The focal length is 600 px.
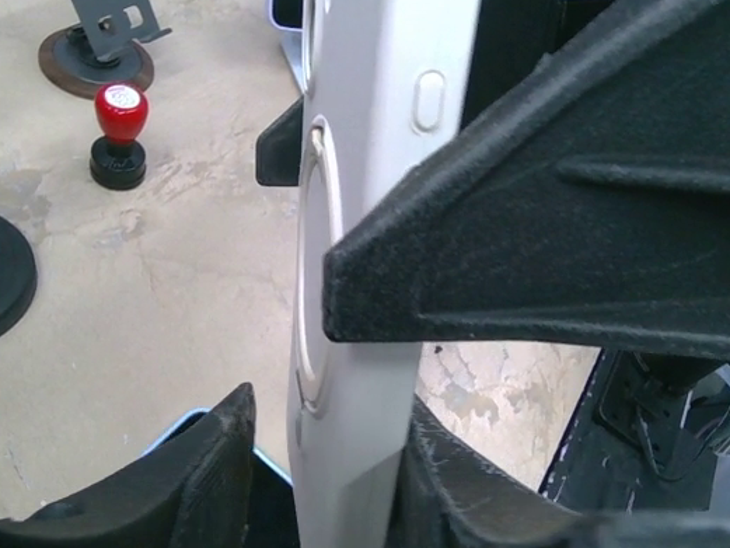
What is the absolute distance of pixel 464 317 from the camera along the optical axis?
8.2 centimetres

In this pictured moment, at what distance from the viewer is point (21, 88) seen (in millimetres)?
486

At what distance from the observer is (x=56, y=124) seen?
0.478 metres

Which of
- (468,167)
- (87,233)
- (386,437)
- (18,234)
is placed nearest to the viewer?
(468,167)

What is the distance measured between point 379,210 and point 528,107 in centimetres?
2.2

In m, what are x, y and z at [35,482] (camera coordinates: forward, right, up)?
(0.325, -0.183, -0.116)

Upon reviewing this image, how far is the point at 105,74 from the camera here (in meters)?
0.514

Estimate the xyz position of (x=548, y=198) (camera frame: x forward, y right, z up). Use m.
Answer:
(0.079, 0.024, 0.010)

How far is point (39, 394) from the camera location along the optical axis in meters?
0.354

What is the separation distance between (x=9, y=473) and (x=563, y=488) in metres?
0.365

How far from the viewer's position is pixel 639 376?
1.715 feet

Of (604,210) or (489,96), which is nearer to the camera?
(604,210)

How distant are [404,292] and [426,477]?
0.097ft

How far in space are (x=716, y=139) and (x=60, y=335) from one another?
1.272ft

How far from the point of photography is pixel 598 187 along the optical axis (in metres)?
0.080

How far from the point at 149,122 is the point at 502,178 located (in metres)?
0.495

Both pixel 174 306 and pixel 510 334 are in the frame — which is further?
pixel 174 306

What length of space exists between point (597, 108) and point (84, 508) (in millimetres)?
81

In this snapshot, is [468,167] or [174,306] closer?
[468,167]

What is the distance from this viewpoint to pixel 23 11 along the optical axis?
1.769 feet

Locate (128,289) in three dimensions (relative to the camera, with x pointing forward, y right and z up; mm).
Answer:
(415, -164, -11)

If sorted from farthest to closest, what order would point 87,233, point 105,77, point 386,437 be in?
point 105,77 > point 87,233 > point 386,437

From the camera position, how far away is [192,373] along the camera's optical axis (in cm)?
39.6
